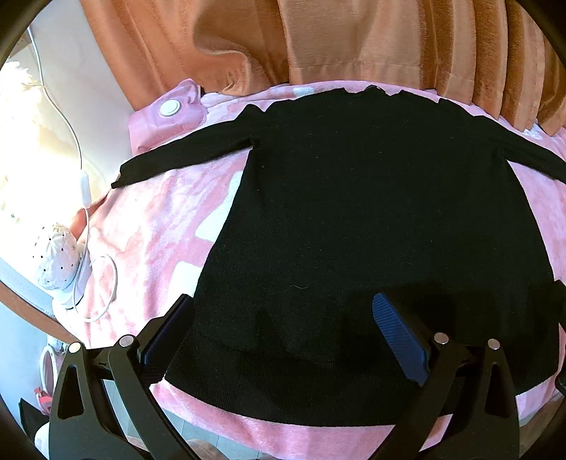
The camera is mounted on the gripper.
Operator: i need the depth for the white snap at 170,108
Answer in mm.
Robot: 404 mm
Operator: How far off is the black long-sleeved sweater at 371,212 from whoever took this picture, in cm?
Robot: 19.7 cm
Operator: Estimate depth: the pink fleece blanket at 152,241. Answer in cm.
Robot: 25.9 cm
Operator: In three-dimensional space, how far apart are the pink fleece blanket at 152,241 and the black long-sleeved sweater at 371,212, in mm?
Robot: 272 mm
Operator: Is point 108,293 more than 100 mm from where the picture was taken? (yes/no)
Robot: yes
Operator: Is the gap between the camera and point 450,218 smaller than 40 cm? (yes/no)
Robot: yes
